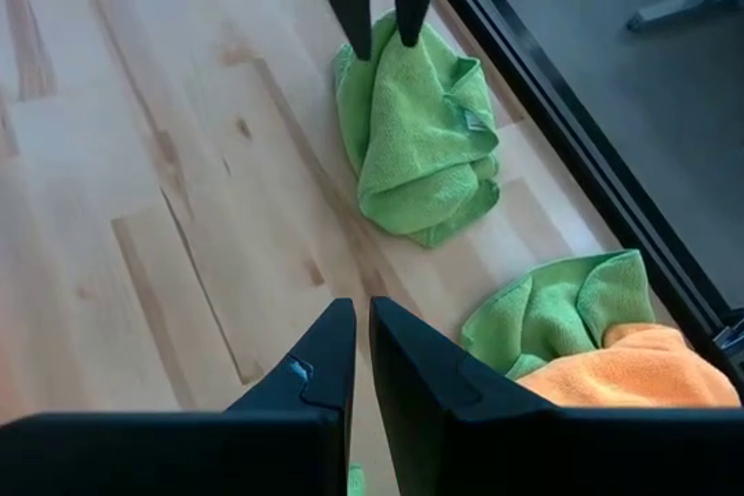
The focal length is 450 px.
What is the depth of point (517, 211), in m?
0.41
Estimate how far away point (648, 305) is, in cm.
36.9
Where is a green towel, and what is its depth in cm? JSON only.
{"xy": [420, 139], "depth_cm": 36.1}
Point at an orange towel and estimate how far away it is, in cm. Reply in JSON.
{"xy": [644, 372], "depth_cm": 29.6}
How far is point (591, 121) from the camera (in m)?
1.66
